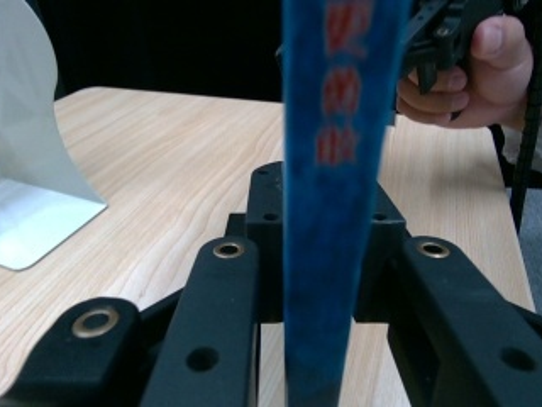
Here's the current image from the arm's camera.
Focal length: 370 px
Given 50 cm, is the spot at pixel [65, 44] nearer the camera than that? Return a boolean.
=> false
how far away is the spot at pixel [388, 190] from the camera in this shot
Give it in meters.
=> 0.327 m
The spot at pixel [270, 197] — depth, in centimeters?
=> 9.7 cm
